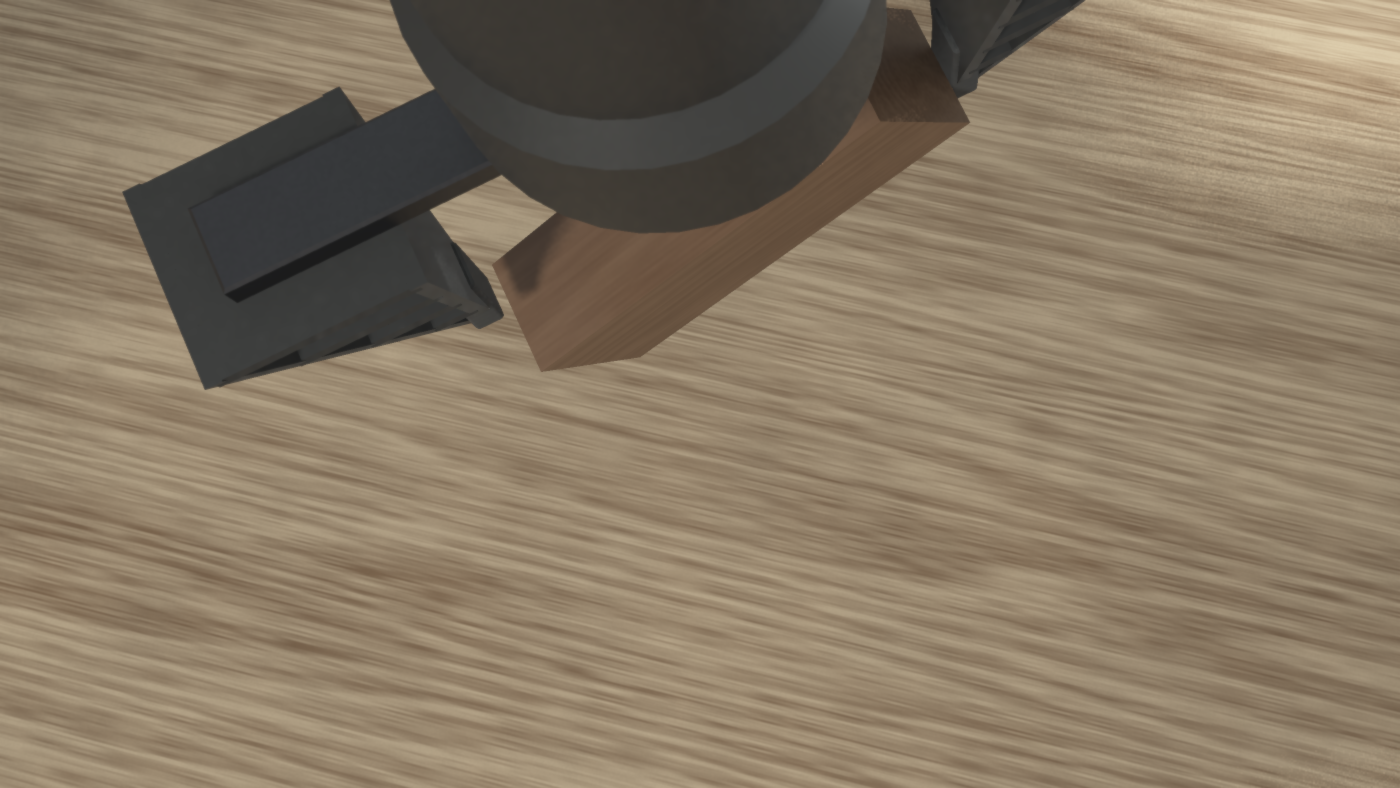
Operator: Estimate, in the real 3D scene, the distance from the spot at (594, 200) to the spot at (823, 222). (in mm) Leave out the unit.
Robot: 105
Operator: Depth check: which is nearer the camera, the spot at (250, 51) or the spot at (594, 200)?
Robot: spot at (594, 200)
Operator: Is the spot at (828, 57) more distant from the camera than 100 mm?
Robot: Yes
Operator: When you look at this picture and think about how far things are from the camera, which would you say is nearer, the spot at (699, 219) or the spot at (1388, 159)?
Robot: spot at (699, 219)
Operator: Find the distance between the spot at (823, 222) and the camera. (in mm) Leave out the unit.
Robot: 317
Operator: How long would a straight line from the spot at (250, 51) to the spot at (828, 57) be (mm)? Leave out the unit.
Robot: 519
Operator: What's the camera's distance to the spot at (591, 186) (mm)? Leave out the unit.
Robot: 212
